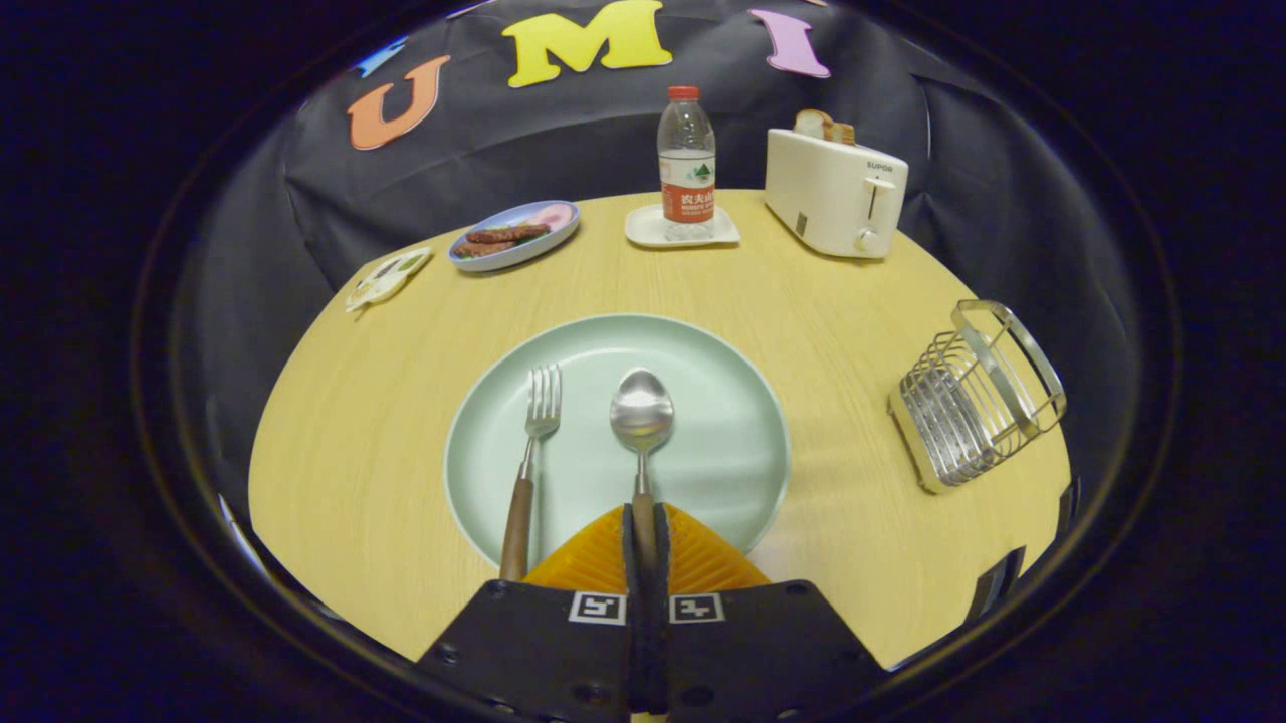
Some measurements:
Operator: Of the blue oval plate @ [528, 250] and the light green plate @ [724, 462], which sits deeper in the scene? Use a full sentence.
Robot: Of the blue oval plate @ [528, 250] and the light green plate @ [724, 462], the one with the larger depth is the blue oval plate.
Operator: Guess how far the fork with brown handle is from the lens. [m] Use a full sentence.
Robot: From the viewpoint of this photo, the fork with brown handle is 0.226 meters away.
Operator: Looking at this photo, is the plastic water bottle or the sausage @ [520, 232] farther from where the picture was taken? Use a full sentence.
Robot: Of the plastic water bottle and the sausage @ [520, 232], the more remote from the camera is the sausage.
